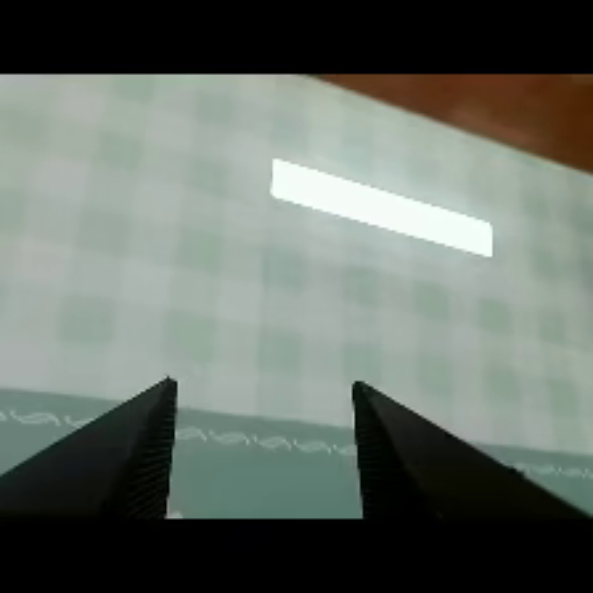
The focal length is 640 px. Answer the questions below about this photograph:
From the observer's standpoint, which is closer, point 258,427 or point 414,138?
point 258,427

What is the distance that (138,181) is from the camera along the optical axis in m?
0.523

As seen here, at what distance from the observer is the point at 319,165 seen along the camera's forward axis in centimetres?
61.1

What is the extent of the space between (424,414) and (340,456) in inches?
3.79

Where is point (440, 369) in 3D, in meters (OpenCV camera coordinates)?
(0.150, 0.057, 0.579)

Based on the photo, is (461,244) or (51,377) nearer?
(51,377)

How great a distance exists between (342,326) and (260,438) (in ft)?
0.419

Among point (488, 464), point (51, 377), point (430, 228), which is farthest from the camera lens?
point (430, 228)

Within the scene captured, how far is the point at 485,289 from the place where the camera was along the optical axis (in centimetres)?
64.0

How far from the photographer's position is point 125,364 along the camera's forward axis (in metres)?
0.461

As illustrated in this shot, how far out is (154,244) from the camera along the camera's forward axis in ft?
1.665

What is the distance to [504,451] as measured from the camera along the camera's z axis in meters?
0.577

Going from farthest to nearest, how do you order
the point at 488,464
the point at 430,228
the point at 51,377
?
the point at 430,228
the point at 51,377
the point at 488,464

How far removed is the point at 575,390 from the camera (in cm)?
64.0

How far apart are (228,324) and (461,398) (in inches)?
8.99

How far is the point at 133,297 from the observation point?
1.584ft

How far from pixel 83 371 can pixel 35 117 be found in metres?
0.214

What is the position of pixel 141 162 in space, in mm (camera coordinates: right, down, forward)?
(-113, -121, 532)

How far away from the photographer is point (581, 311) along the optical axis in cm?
68.8

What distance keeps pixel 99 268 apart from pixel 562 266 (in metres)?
0.503

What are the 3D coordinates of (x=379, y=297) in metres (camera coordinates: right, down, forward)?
(0.094, -0.008, 0.580)

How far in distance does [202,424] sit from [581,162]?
599 millimetres

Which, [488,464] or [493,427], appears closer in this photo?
[488,464]
